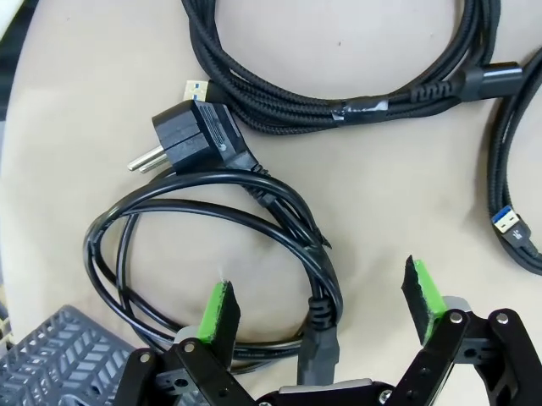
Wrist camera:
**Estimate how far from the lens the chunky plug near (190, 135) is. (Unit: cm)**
13

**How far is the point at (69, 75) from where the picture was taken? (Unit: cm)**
16

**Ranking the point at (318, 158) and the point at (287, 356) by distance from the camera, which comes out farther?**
point at (287, 356)

